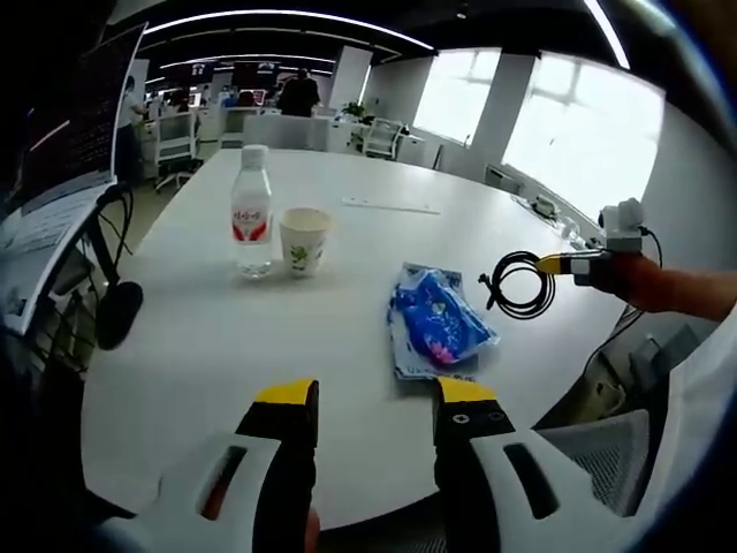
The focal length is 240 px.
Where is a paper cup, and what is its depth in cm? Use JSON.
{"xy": [308, 219], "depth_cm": 33.5}
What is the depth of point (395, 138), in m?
3.092
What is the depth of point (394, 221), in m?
0.555
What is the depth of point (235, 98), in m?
2.002
